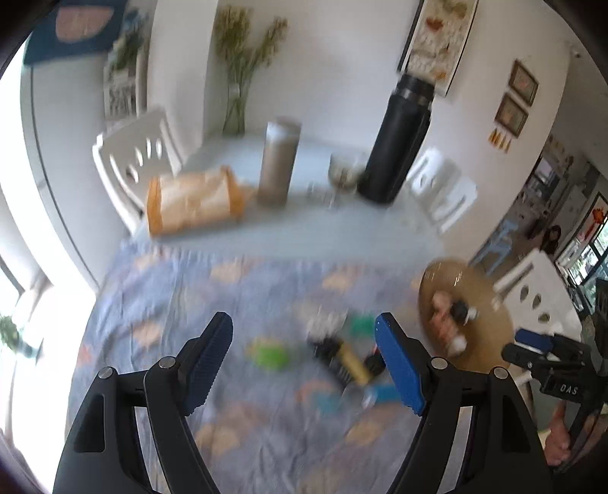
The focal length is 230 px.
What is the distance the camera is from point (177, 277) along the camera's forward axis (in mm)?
343

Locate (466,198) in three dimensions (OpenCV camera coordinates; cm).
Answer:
(55.4, -18.4, 62.5)

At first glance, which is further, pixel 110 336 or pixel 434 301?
pixel 434 301

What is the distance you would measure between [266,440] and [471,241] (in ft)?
5.913

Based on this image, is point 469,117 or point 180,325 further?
point 469,117

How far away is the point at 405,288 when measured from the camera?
43.1 centimetres

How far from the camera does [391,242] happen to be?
529 millimetres

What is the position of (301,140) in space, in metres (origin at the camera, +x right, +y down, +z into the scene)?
(0.002, -0.471, 0.895)

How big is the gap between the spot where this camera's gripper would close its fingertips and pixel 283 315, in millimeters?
222

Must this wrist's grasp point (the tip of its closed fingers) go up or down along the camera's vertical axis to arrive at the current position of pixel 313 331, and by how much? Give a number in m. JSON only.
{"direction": "down", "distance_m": 0.077}

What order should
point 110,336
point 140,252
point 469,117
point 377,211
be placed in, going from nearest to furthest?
point 110,336 < point 140,252 < point 377,211 < point 469,117

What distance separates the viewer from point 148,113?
503 mm

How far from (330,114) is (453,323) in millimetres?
876

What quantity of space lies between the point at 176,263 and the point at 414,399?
0.393 meters

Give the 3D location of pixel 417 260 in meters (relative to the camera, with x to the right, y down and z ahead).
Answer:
(0.274, 0.016, 0.504)

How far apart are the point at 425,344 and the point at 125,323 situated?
49.1 centimetres

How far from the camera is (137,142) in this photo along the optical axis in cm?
49.0

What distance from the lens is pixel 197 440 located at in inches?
7.52

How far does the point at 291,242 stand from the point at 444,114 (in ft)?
3.269

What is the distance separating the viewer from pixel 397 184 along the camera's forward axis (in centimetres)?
57.1

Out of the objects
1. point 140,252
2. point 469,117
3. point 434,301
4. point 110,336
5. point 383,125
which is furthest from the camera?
point 469,117

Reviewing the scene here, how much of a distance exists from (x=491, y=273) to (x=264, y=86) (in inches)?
100.21

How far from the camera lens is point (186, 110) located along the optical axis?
62.6 cm

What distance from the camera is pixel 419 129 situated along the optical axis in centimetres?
45.2

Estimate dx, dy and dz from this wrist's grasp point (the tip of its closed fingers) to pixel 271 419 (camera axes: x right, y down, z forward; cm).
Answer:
(-3.6, 16.9, 10.4)

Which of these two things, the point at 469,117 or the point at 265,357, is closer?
the point at 265,357

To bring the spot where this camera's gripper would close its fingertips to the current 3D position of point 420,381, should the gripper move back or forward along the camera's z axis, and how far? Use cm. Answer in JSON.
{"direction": "back", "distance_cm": 6.9}
